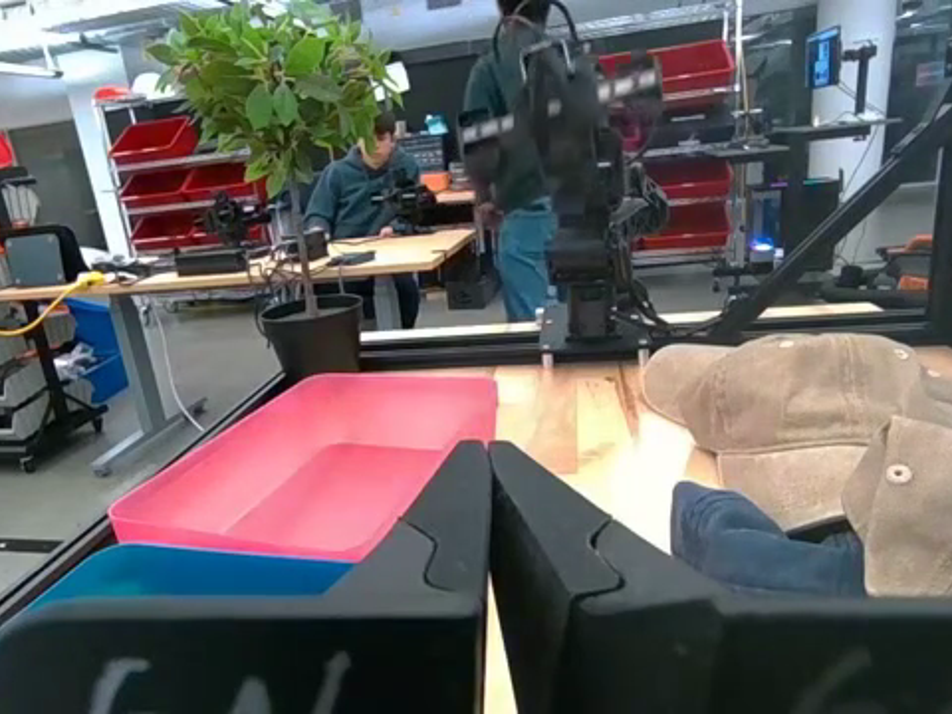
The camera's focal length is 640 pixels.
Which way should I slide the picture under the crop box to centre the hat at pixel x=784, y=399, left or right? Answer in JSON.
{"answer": "left"}

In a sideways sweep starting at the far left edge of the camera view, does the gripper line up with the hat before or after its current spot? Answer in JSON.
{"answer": "after"}

